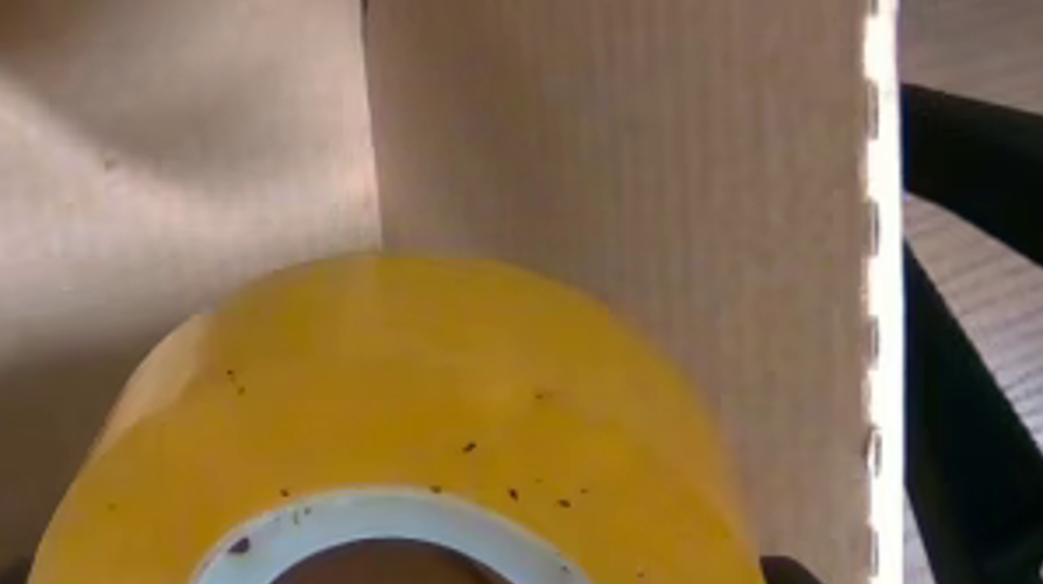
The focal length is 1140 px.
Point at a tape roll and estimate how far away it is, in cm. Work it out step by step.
Pixel: (404, 396)
Edges: (39, 551), (750, 547)
Size in the image = √((750 - 39)² + (551 - 547)²) = 711 px
Physical size ≈ 4.7 cm
Distance = focal length × physical size / size in the image = 1140 × 4.7 / 711 = 7.5 cm
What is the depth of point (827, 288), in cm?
10.8
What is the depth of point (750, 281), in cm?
11.6
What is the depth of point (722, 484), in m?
0.078
